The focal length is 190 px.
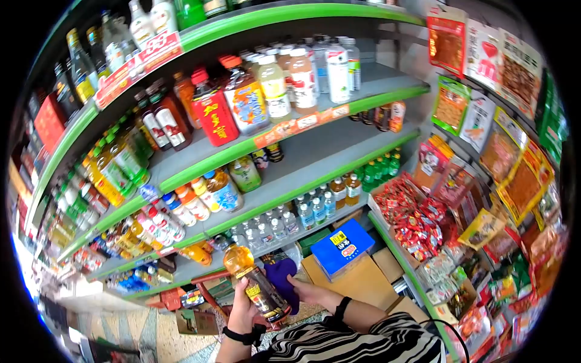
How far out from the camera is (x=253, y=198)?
0.726m

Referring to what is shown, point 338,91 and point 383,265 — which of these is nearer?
point 338,91

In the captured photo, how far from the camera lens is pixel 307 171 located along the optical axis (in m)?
0.779

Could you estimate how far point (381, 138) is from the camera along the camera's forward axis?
818mm

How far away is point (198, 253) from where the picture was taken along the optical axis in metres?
0.818

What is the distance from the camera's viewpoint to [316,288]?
448mm

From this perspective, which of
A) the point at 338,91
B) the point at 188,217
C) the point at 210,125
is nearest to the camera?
the point at 210,125

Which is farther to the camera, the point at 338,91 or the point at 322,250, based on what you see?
the point at 322,250

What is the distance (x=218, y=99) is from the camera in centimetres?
40.2

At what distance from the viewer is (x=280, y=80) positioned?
0.418 meters

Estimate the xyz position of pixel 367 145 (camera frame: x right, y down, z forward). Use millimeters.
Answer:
(361, -169, 807)

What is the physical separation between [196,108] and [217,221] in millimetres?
463

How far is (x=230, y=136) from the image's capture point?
490mm

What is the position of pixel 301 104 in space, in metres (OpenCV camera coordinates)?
(0.034, -0.219, 0.498)

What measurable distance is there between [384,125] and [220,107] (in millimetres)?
754

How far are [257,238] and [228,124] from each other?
604 mm

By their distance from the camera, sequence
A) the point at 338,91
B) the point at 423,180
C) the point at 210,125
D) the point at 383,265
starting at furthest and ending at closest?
the point at 383,265
the point at 423,180
the point at 338,91
the point at 210,125

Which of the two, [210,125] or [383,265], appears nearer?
[210,125]

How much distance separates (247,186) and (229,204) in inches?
4.00

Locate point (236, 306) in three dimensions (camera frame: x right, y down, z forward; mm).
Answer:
(-122, 286, 345)

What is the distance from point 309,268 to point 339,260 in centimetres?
32.3

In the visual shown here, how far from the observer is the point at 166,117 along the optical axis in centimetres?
43.8

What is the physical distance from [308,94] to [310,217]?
2.013 feet
